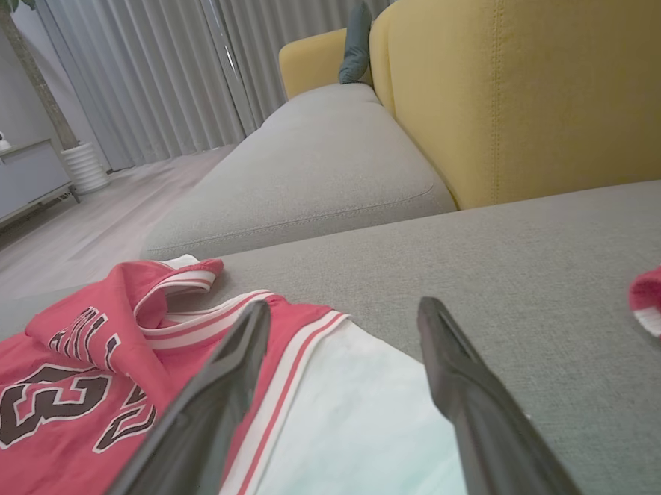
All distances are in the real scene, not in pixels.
The distance of the spot at pixel (159, 25) from the spot at pixel (42, 464) is about 3.97 m.
The distance between the camera and the spot at pixel (582, 469) comes out to 0.14 m.
Of the pair the spot at pixel (42, 464) and the spot at pixel (159, 25), the one farther out is the spot at pixel (159, 25).
The Euclidean distance from the spot at pixel (28, 175) to the spot at pixel (345, 426) measures 3.23 m.
The distance between the lens and the spot at pixel (195, 116) is 3.67 m.
